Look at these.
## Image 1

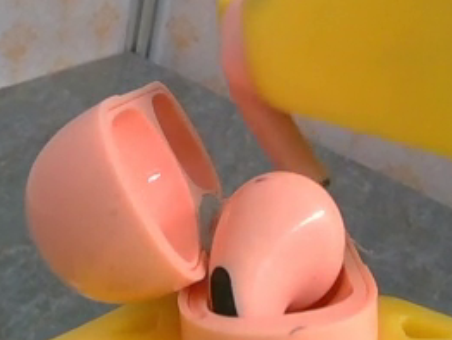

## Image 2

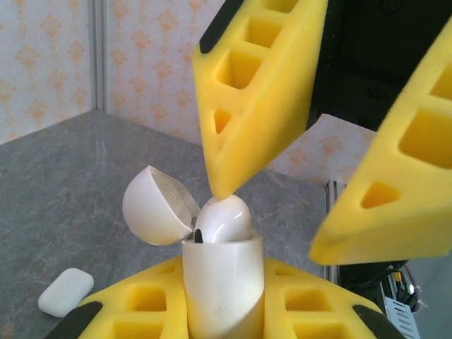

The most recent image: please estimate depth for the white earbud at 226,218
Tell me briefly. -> 69 mm, roughly.
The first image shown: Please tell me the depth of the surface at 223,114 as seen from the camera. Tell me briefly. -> Its depth is about 817 mm.
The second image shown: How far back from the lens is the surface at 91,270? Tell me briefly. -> Roughly 390 mm from the viewpoint.
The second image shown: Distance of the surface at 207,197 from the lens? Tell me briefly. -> It's 582 mm away.
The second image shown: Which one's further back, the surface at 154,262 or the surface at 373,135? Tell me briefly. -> The surface at 373,135 is the more distant one.
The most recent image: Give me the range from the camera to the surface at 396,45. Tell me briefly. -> Close to 94 mm.
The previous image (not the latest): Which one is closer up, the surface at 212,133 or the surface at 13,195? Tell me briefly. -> Closer: the surface at 13,195
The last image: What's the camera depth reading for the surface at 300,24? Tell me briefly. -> Roughly 68 mm.
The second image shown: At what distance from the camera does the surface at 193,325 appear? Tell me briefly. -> Approximately 63 mm.
